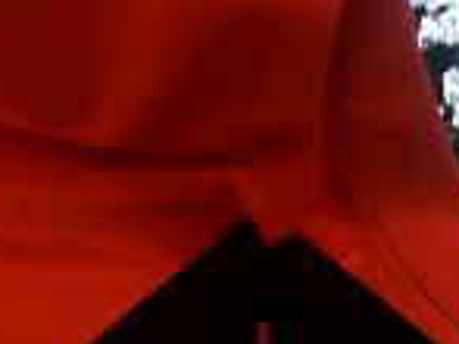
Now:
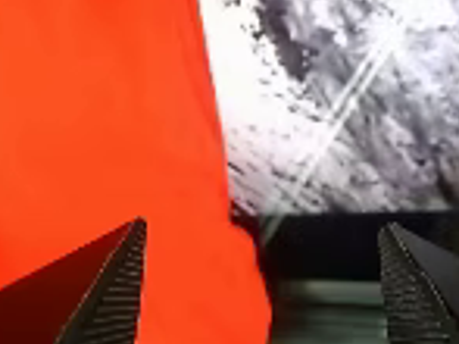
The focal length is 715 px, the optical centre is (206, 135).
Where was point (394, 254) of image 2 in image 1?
on the gripper
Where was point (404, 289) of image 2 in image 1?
on the gripper
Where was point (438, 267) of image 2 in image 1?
on the gripper
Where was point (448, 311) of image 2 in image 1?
on the gripper
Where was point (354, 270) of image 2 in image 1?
out of view
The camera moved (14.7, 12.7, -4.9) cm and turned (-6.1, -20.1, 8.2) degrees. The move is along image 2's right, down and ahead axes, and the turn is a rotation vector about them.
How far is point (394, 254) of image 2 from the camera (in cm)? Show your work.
Same point in image 1: it moves with the camera, so can't triangulate
Depth by eye ≈ 15.0 cm
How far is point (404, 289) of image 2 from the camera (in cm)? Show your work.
Same point in image 1: it moves with the camera, so can't triangulate
Depth by eye ≈ 14.5 cm
